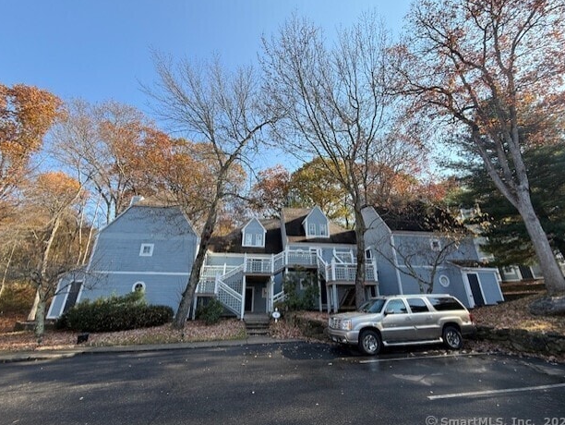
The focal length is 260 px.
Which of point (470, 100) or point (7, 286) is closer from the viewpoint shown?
point (470, 100)

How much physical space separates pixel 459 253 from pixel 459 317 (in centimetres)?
1174

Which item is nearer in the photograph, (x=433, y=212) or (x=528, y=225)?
(x=528, y=225)

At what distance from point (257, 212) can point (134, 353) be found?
11.3 meters

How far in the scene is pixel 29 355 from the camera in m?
9.47

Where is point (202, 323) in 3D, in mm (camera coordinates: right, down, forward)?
(-4442, 6195, 14752)

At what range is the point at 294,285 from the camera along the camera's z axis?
51.7ft

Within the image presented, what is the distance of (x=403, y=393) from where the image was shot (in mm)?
5056

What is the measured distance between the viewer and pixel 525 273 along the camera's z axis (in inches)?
984

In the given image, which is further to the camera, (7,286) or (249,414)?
(7,286)

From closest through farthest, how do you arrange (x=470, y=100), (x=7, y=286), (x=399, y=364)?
(x=399, y=364) → (x=470, y=100) → (x=7, y=286)

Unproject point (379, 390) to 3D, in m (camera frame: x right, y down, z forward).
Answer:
(1.93, 3.52, 5.22)

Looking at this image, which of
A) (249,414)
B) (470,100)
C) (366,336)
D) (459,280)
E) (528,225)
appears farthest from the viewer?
(459,280)

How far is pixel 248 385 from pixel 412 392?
330cm

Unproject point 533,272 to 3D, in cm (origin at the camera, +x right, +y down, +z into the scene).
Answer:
(2382, 566, 2482)

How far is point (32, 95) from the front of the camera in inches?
683

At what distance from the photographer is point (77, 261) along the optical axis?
47.8ft

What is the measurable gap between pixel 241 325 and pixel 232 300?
9.04 feet

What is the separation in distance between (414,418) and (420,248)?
14.8 m

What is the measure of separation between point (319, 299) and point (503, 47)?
16.5m

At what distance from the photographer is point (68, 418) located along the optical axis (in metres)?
4.44

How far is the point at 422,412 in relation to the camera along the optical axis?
13.9 feet

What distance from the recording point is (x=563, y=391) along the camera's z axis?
4918 millimetres
